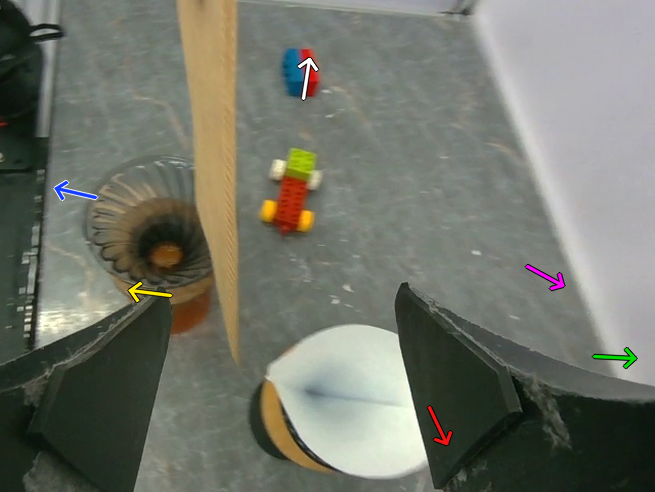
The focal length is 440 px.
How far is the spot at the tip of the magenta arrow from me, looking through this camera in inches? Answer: 25.9 inches
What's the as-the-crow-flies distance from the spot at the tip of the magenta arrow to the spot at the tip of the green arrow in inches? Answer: 4.9 inches
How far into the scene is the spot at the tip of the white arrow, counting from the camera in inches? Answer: 25.8 inches
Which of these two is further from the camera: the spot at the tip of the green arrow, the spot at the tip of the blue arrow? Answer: The spot at the tip of the green arrow
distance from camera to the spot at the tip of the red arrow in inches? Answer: 4.1 inches
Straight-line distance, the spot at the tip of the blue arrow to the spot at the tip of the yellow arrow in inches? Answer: 10.8 inches
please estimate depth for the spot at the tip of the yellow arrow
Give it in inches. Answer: 12.4 inches
